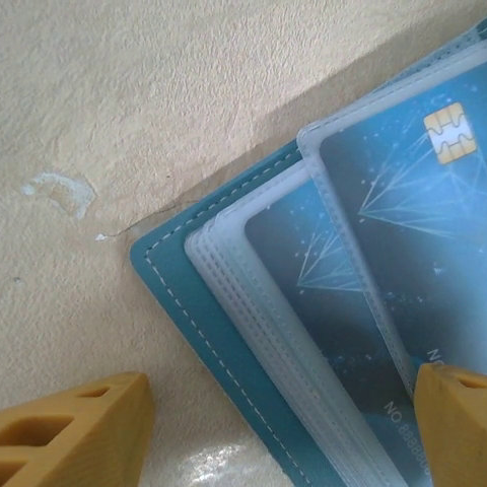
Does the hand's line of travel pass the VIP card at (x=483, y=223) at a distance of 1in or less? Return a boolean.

False

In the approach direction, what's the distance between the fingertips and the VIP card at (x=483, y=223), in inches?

I'd say 0.6in.

